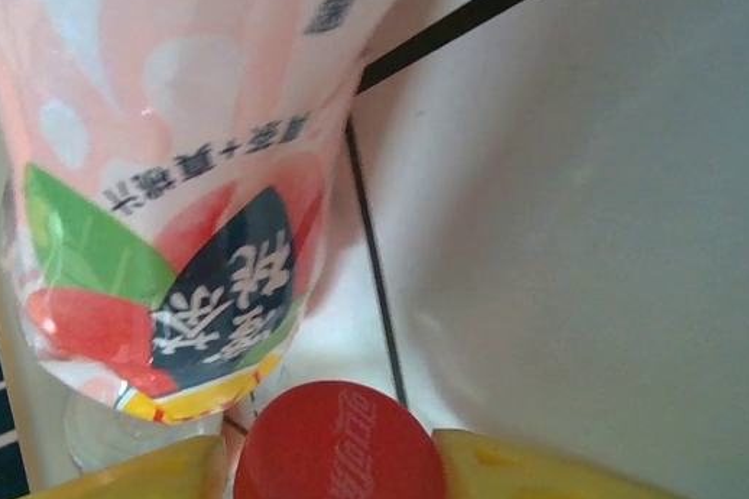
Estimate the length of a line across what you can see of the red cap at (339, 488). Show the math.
True size ~ 3.0 cm
Edges: (234, 488), (443, 488)
Size in the image = 443 - 234 = 209 px
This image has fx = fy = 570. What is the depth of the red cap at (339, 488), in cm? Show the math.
Distance from the camera = focal length * true size / size in the image = 570 * 3.0 / 209 = 8.2 cm
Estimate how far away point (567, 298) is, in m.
0.076
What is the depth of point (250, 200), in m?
0.079
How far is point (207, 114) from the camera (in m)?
0.061
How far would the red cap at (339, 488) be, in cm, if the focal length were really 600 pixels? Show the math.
Distance from the camera = focal length * true size / size in the image = 600 * 3.0 / 209 = 8.6 cm
